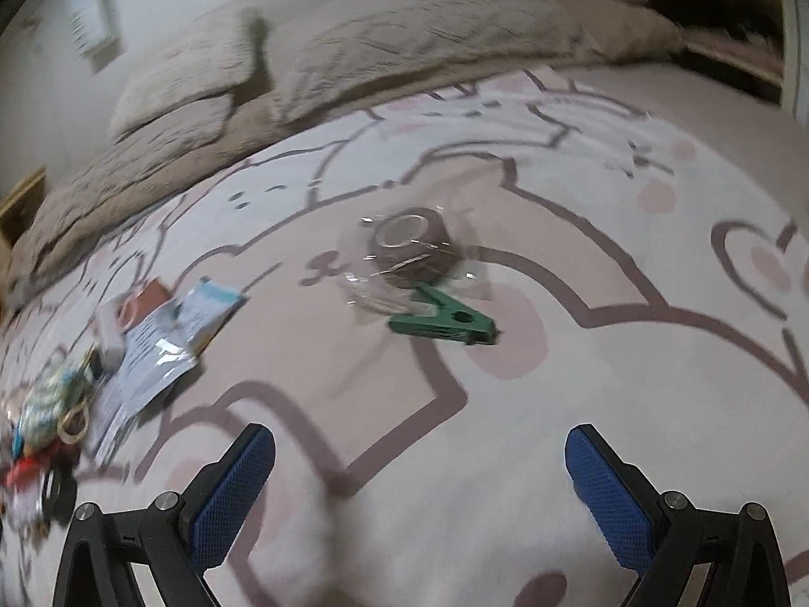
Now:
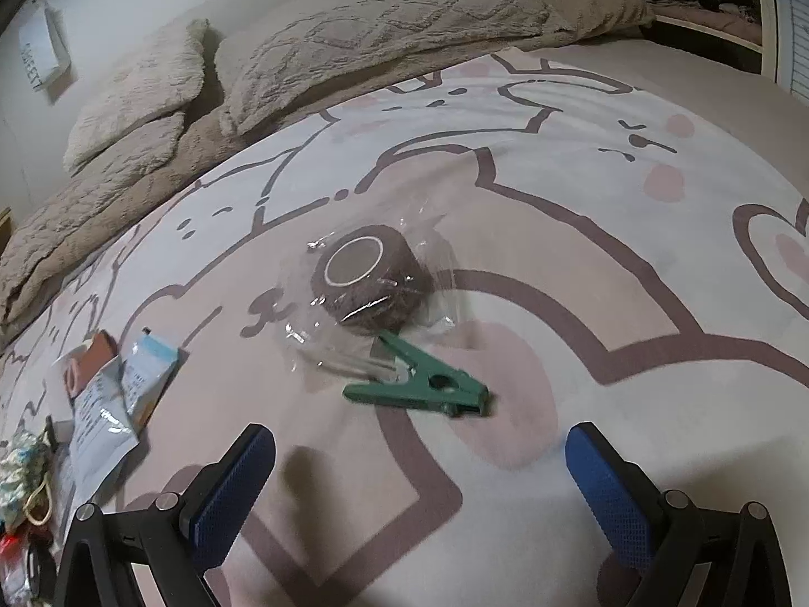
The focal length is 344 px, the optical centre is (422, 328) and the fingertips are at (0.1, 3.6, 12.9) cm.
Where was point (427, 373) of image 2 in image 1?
[452, 310]
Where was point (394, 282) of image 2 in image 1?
[435, 246]
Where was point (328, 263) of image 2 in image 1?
[380, 232]
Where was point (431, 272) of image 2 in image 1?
[461, 245]
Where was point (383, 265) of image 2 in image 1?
[427, 234]
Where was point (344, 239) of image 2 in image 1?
[394, 216]
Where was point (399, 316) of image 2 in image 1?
[436, 271]
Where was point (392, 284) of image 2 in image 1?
[433, 247]
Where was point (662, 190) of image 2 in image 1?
[653, 204]
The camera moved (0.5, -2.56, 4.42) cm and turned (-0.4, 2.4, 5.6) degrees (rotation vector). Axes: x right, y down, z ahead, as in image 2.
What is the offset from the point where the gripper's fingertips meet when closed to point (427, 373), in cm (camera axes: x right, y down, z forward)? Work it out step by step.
Match in image 1: (452, 310)
Lens distortion: small
Without the rotation = (452, 310) rotated by (0.4, -2.4, -5.6) degrees = (436, 306)
Shift in y = 306 − 373 = -67 px
Pixels from centre = 306 − 328 = -22 px
Depth = (focal length × move down − pixels from centre × move ahead) / shift = (344 × (-2.56) − (-22) × 4.42) / (-67) = (-880.64 − (-97.24)) / (-67) = -783.4 / (-67) = 11.7 cm
Right of the camera = (x − centre x) × depth / focal length = (427 − 422) × 11.7 / 344 = 0.2 cm
Down from the camera = (y − centre y) × depth / focal length = (373 − 328) × 11.7 / 344 = 1.5 cm
Offset = (right, down, depth) − fingertips = (0.2, 1.5, 11.7) − (0.1, 3.6, 12.9) = (0.1, -2.1, -1.2) cm
Would the fingertips close on that exact spot? no
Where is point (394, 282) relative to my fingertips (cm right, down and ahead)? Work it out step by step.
Match in image 1: (435, 246)
Lens distortion: small
Without the rotation = (435, 246) rotated by (0.4, -2.4, -5.6) degrees = (412, 243)
Shift in y = 243 − 282 = -39 px
Pixels from centre = 243 − 328 = -85 px
Depth = (focal length × move down − pixels from centre × move ahead) / shift = (344 × (-2.56) − (-85) × 4.42) / (-39) = (-880.64 − (-375.7)) / (-39) = -504.94 / (-39) = 12.9 cm
Right of the camera = (x − centre x) × depth / focal length = (394 − 422) × 12.9 / 344 = -1.1 cm
Down from the camera = (y − centre y) × depth / focal length = (282 − 328) × 12.9 / 344 = -1.7 cm
Offset = (right, down, depth) − fingertips = (-1.1, -1.7, 12.9) − (0.1, 3.6, 12.9) = (-1.2, -5.3, 0.0) cm
Would the fingertips close on that exact spot? no
